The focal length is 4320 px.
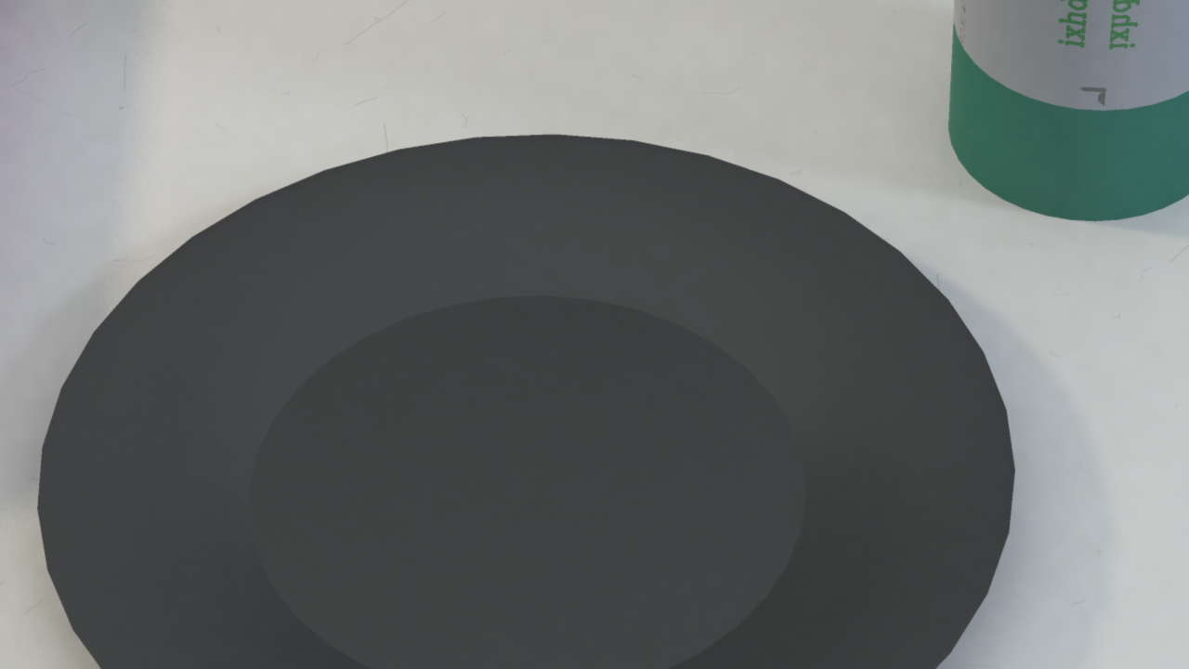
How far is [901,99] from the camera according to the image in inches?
47.43

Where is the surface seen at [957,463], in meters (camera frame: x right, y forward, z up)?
(0.091, 1.086, -0.032)

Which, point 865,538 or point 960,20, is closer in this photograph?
point 865,538

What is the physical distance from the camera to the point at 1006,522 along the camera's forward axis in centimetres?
106.8

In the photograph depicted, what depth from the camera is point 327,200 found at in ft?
3.80

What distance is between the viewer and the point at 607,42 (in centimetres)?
122.5

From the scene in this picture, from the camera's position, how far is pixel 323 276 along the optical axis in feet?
3.75

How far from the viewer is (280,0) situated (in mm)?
1241

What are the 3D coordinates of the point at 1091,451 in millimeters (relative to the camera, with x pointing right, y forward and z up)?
(127, 1106, -30)

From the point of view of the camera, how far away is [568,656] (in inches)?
41.50

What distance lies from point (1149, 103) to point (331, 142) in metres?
0.23

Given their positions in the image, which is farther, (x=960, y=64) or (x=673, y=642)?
(x=960, y=64)

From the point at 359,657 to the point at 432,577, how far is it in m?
0.03

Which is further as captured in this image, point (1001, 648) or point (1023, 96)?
point (1023, 96)

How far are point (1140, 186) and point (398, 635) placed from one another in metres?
0.25

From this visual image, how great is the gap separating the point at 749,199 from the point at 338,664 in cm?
18.8

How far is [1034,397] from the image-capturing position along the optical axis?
44.11 inches
